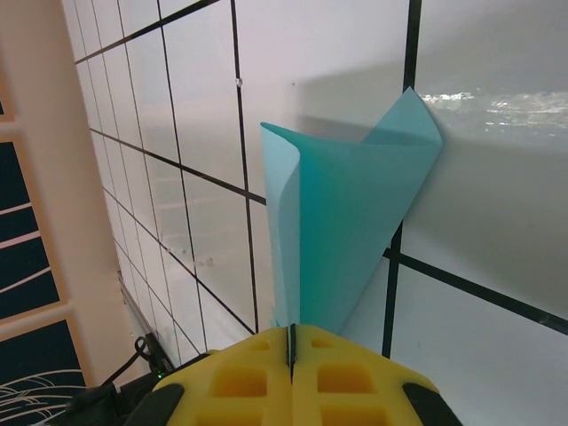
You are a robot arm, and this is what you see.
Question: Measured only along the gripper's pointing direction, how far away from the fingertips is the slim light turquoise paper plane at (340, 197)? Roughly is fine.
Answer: About 36 mm, forward only.

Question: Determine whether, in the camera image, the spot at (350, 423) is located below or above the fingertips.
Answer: The spot at (350, 423) appears below the fingertips in the camera image.

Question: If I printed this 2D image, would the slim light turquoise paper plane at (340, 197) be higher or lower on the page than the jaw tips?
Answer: The slim light turquoise paper plane at (340, 197) is higher in the 2D image.

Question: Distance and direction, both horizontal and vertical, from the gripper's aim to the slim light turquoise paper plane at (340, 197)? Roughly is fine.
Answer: It needs 16 mm right and 28 mm up.

